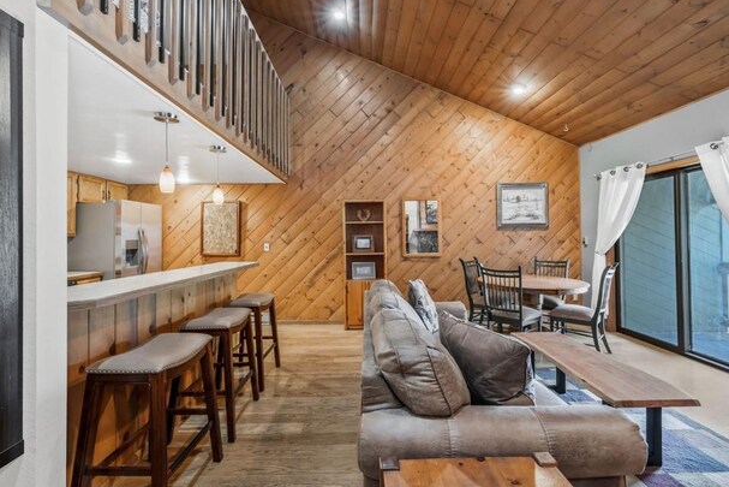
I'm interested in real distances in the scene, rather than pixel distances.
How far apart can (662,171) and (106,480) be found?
18.4ft

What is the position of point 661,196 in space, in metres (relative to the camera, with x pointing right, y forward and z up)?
(3.48, 4.31, 0.55)

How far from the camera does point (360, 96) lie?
5.58 meters

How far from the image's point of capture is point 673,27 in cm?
288

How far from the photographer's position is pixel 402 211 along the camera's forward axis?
18.2ft

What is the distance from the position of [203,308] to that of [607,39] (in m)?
4.26

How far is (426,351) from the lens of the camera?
1413 millimetres

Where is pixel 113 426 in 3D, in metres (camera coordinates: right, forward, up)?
(-1.33, 1.93, -0.96)

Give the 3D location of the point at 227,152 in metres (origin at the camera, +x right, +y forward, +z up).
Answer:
(-1.30, 3.48, 0.86)

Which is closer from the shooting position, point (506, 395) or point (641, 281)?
point (506, 395)

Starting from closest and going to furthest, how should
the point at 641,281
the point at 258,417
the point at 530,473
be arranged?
the point at 530,473
the point at 258,417
the point at 641,281

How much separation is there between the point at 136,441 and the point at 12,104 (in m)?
1.81

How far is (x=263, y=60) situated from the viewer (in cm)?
406

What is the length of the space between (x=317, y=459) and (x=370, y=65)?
527 centimetres

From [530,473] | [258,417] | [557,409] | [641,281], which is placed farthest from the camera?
[641,281]

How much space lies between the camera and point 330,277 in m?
5.55

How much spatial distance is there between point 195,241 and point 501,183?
4681 mm

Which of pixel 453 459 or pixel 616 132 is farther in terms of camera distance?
pixel 616 132

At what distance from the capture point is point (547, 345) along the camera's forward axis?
8.42 feet

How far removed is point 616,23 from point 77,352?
14.3 feet

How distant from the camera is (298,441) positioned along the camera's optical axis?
2.33 m

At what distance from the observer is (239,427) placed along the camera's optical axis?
2522 mm

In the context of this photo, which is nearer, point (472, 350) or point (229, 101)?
point (472, 350)
